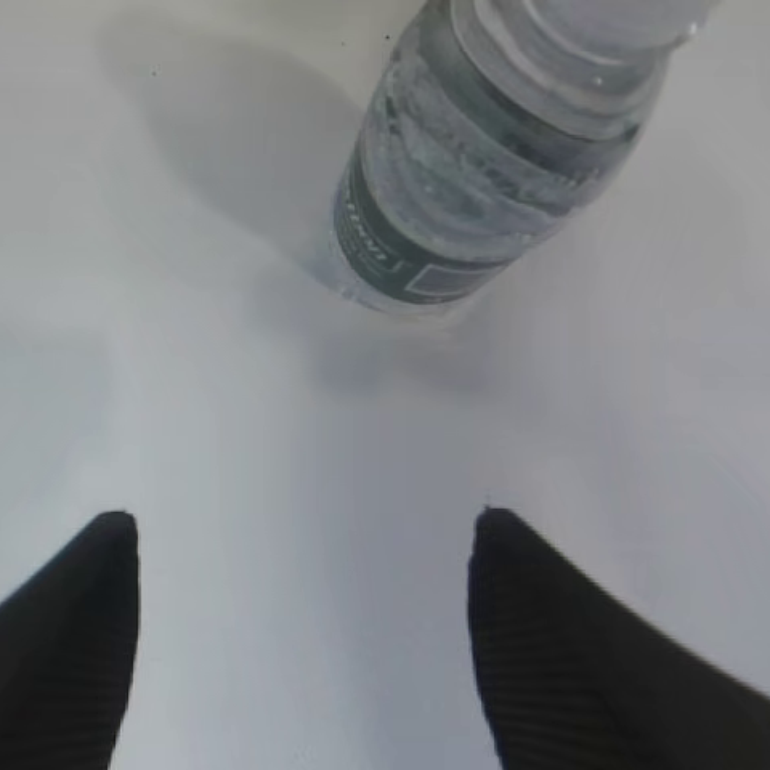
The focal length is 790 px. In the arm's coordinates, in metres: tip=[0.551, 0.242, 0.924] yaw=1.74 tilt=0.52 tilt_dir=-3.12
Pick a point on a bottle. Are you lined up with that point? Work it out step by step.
Bottle: pixel (509, 108)
Where the gripper would land: (262, 519)
Error right in the image ≈ 0.038 m
Error up in the image ≈ 0.083 m
Image right, in the arm's axes = (cos(yaw), sin(yaw)) = (cos(1.74), sin(1.74)) = (-0.168, 0.986)
Image up, in the arm's axes = (-sin(yaw), cos(yaw)) = (-0.986, -0.168)
Move = error right × image right + error up × image up = 0.038 × (-0.168, 0.986) + 0.083 × (-0.986, -0.168) = (-0.088, 0.024) m
Target = tip + move = (0.551, 0.242) + (-0.088, 0.024) = (0.463, 0.266) m
Length of the move = √((-0.088)² + 0.024²) = 0.091 m
Lined up (within 0.02 m)? 0.091 ≥ 0.02, so no
